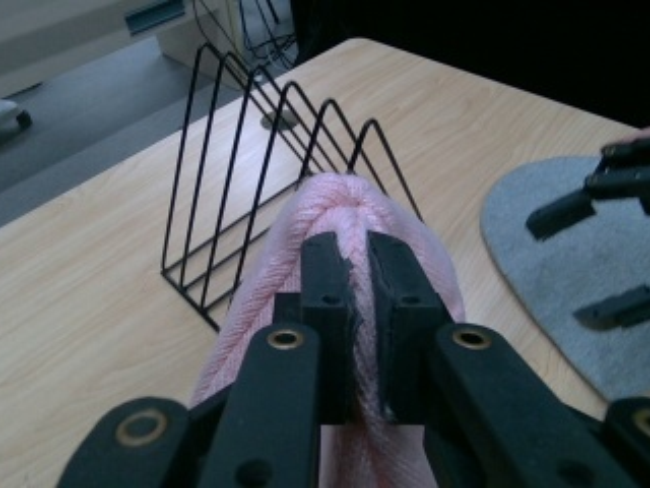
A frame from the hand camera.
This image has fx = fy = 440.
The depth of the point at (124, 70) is 6.3 feet.
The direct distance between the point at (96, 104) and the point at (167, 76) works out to 1.1 feet.
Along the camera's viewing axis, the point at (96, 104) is 5.6 feet out.
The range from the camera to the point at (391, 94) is 1.9 feet.
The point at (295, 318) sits 0.3 feet from the camera.
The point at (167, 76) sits 6.1 feet from the camera.
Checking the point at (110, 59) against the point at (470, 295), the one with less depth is the point at (470, 295).
